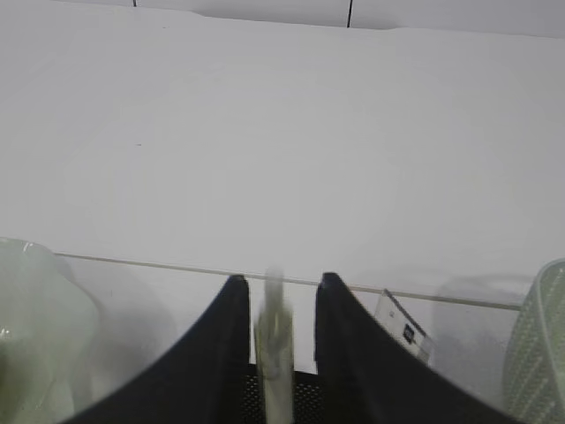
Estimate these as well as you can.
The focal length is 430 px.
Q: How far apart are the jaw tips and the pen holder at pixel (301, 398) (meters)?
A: around 0.088 m
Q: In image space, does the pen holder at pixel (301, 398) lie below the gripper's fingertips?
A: yes
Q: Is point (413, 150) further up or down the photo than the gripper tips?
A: up
